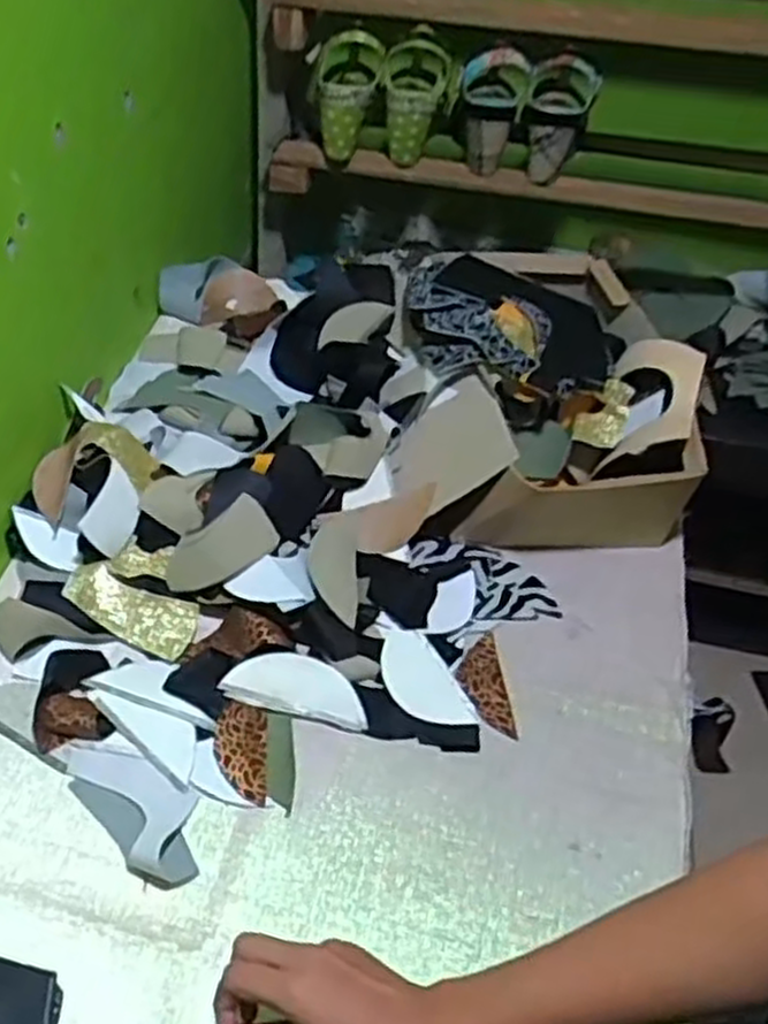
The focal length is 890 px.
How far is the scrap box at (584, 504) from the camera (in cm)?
89.2
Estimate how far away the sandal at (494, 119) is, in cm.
108.5
